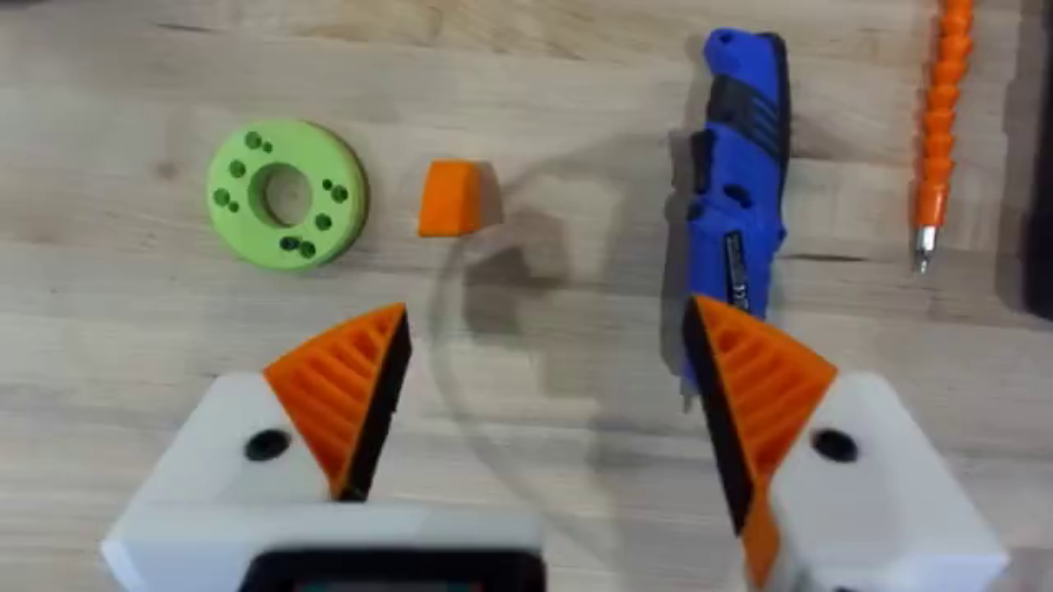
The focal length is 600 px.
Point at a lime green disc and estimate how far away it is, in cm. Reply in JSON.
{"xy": [272, 145], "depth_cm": 34.6}
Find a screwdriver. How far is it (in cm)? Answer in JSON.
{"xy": [938, 158], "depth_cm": 34.6}
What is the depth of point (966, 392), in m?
0.375
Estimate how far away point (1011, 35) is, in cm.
34.9
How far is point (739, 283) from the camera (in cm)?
32.4
